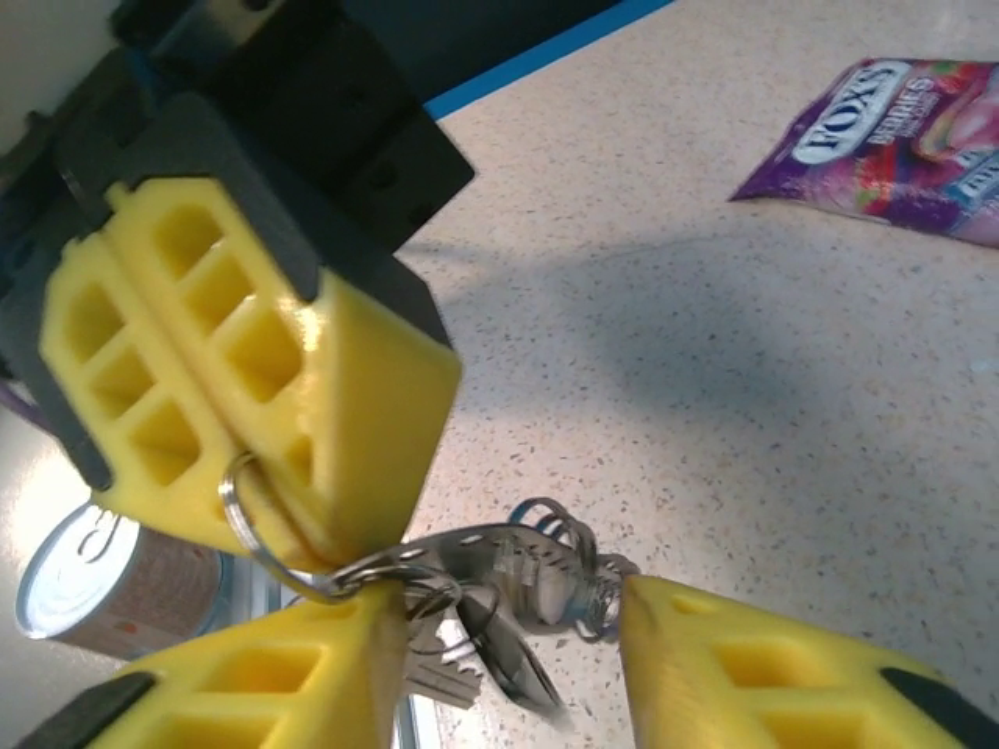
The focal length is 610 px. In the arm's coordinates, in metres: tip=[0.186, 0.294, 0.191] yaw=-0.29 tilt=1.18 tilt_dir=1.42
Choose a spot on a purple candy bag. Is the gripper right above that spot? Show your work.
Purple candy bag: pixel (896, 147)
Spot straight below the gripper: below the picture
Error right in the picture ≈ 0.175 m
Error up in the picture ≈ 0.273 m
Picture right, in the arm's axes = (cos(yaw), sin(yaw)) = (cos(-0.29), sin(-0.29)) = (0.958, -0.286)
Picture up, in the arm's axes = (-sin(yaw), cos(yaw)) = (0.286, 0.958)
Move = error right × picture right + error up × picture up = 0.175 × (0.958, -0.286) + 0.273 × (0.286, 0.958) = (0.246, 0.211) m
Goal = tip + move = (0.186, 0.294) + (0.246, 0.211) = (0.432, 0.505) m
Distance to move = √(0.246² + 0.211²) = 0.324 m
Lined up (within 0.02 m)? 0.324 ≥ 0.02, so no
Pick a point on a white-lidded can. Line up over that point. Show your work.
White-lidded can: pixel (116, 589)
Spot straight below the gripper: below the picture
Error right in the picture ≈ -0.236 m
Error up in the picture ≈ 0.076 m
Picture right, in the arm's axes = (cos(yaw), sin(yaw)) = (cos(-0.29), sin(-0.29)) = (0.958, -0.286)
Picture up, in the arm's axes = (-sin(yaw), cos(yaw)) = (0.286, 0.958)
Move = error right × picture right + error up × picture up = -0.236 × (0.958, -0.286) + 0.076 × (0.286, 0.958) = (-0.204, 0.140) m
Goal = tip + move = (0.186, 0.294) + (-0.204, 0.140) = (-0.018, 0.434) m
Distance to move = √((-0.204)² + 0.140²) = 0.247 m
Lined up before moving (within 0.02 m)? 0.247 ≥ 0.02, so no
